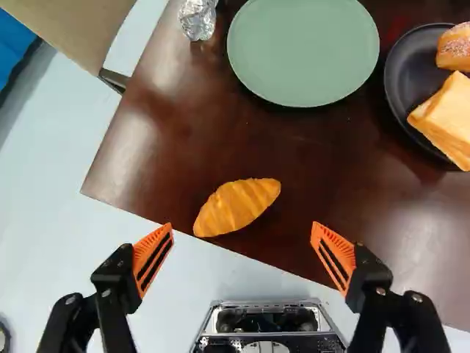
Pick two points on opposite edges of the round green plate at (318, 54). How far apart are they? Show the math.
True size ~ 25.3 cm
Opposite edges: (227, 54), (378, 54)
Size in the image = 378 - 227 = 151 px
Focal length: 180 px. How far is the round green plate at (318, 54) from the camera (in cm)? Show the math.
Distance = focal length * true size / size in the image = 180 * 25.3 / 151 = 30.2 cm
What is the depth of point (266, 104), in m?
0.306
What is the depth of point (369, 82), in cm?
29.7
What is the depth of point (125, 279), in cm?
10.9
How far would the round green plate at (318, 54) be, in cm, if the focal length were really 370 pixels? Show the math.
Distance = focal length * true size / size in the image = 370 * 25.3 / 151 = 62.0 cm
